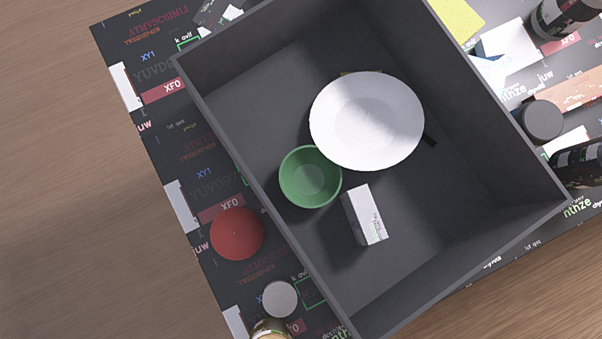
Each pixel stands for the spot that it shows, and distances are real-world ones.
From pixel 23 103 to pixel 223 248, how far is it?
1351mm

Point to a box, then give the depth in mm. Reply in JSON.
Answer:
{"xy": [363, 216], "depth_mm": 628}

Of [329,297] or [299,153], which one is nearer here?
[329,297]

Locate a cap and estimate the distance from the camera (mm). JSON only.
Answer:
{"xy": [279, 298], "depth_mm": 650}

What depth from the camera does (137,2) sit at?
169.9cm

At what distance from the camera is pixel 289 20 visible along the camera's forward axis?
0.650 meters

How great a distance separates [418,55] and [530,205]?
25.3cm

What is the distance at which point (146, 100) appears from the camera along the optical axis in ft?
2.331

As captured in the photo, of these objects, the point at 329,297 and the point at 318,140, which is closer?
the point at 329,297

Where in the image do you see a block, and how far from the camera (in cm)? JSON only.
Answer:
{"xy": [490, 48], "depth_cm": 72.7}

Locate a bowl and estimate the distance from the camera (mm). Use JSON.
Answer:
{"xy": [310, 177], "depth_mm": 701}

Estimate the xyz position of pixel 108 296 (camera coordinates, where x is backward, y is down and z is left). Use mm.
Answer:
(-1545, 417, 630)

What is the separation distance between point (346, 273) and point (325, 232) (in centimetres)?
6.6

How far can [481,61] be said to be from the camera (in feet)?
2.377

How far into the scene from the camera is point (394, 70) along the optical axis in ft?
2.421

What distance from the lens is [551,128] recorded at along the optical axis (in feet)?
2.096

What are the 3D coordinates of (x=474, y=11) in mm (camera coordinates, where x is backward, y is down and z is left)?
(-736, -246, -271)

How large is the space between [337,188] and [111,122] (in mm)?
1209

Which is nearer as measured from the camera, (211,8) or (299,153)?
(299,153)

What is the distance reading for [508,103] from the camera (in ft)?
2.443

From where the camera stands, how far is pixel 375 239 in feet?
2.047
